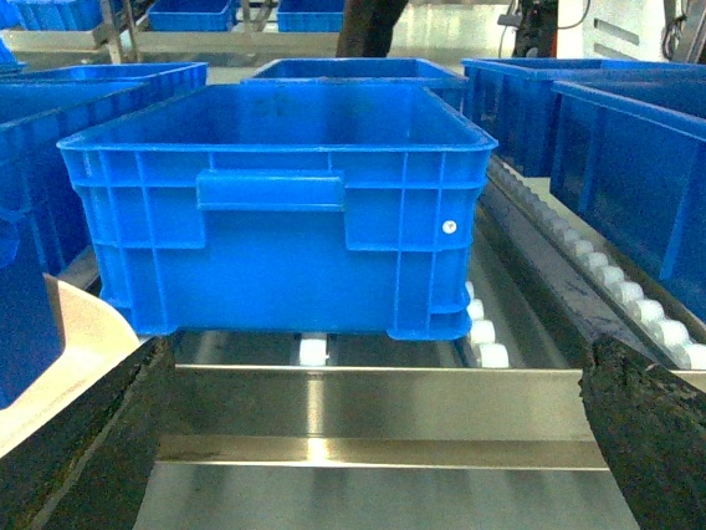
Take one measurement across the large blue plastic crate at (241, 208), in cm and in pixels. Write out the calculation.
True size ≈ 29.5 cm
Endpoints: (85, 205), (472, 213)
Size in the image = √((472 - 85)² + (213 - 205)²) = 387 px
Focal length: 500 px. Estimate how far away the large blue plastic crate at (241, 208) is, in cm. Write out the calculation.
Distance = focal length × true size / size in the image = 500 × 29.5 / 387 = 38.1 cm
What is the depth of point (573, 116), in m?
0.689
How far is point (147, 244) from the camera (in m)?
0.379
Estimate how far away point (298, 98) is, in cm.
74.3
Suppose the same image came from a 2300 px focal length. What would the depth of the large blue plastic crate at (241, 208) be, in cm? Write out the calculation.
Distance = focal length × true size / size in the image = 2300 × 29.5 / 387 = 175.3 cm
